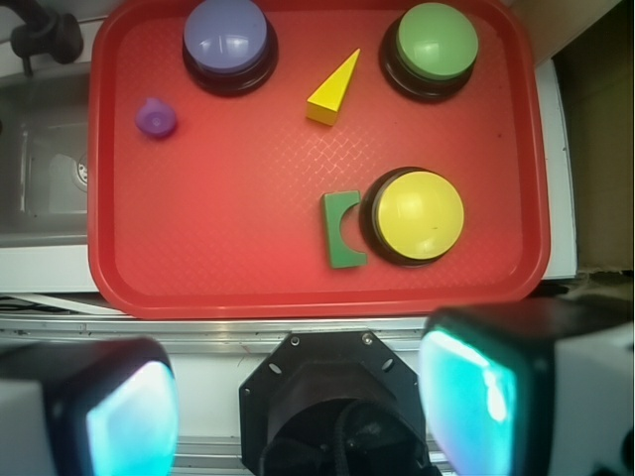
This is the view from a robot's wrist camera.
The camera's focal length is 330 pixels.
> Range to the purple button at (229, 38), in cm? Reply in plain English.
From the lens, the purple button at (229, 38) is about 26.2 cm away.
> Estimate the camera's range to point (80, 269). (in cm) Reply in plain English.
Point (80, 269) lies at roughly 28.4 cm from the camera.
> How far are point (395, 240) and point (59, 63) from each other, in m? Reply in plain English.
Measured point to point, point (395, 240) and point (59, 63) are 0.359 m apart.
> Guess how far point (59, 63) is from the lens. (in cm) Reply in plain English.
In this image, the depth of point (59, 63) is roughly 29.5 cm.
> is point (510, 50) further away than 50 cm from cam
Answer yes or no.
no
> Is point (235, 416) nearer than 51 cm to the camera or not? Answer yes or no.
yes
